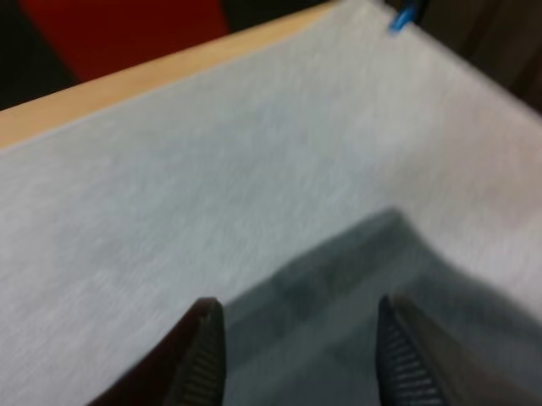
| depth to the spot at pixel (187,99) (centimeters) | 49.6 |
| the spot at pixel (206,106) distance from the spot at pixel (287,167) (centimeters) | 10.2 |
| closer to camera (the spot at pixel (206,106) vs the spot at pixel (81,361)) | spot at pixel (81,361) |
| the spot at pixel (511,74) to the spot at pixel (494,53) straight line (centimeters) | 6.7 |
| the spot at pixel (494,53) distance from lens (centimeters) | 132.4 |
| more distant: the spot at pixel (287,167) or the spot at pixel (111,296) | spot at pixel (287,167) |
